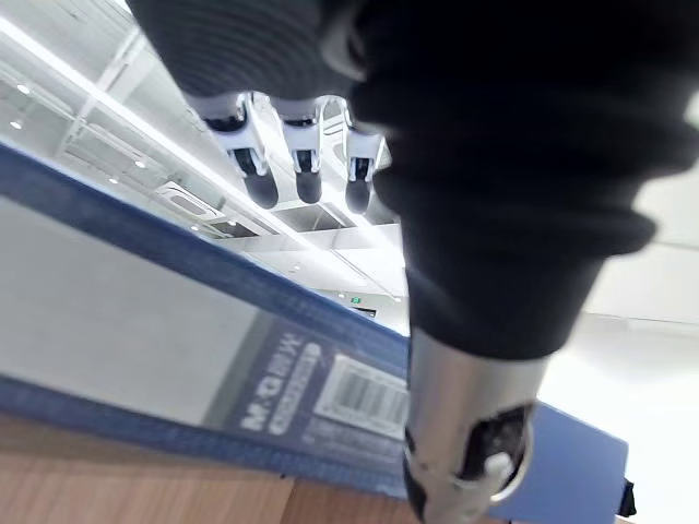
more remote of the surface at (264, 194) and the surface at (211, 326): The surface at (264, 194).
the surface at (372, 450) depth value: 7.8 cm.
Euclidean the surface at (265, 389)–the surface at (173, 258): 3.2 cm.
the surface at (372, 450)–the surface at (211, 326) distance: 4.7 cm.
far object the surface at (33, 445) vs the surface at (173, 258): The surface at (33, 445).
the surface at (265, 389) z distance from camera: 6.9 cm.
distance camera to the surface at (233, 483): 8.3 cm.
